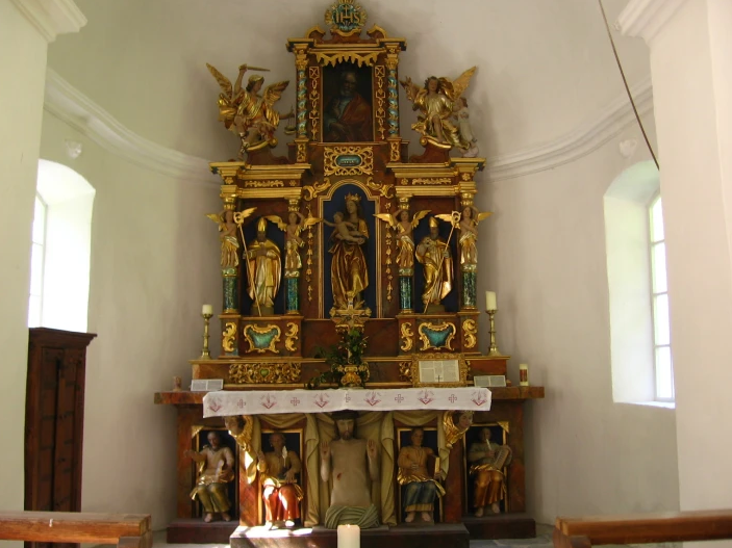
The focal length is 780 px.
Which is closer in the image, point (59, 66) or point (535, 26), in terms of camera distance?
point (59, 66)

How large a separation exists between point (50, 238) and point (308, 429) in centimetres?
315

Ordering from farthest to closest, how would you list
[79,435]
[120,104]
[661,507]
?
[120,104] > [661,507] > [79,435]

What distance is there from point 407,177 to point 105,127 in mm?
3296

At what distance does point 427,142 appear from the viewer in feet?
29.3

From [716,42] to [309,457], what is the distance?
4.86 meters

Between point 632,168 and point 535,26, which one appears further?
point 535,26

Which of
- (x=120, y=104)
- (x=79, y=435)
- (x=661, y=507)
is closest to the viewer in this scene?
(x=79, y=435)

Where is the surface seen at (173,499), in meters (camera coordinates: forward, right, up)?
(8.40, -2.07, -2.43)

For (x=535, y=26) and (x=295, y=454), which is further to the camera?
(x=535, y=26)

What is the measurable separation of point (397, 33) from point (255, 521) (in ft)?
19.7

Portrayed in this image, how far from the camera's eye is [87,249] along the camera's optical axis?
7.47 metres

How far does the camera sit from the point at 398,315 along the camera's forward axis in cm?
858

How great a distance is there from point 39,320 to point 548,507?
5502 mm

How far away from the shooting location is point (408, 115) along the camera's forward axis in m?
9.69

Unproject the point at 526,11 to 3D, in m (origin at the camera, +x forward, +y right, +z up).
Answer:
(8.90, 1.84, 3.02)

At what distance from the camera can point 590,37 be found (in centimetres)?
798

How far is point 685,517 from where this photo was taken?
10.2 ft

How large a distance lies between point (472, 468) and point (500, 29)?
5075 mm

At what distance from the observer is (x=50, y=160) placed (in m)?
6.94

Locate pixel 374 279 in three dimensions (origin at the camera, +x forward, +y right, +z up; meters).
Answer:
(8.91, 0.10, -0.06)

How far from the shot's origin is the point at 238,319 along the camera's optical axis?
847 cm

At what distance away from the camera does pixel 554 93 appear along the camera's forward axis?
28.4ft
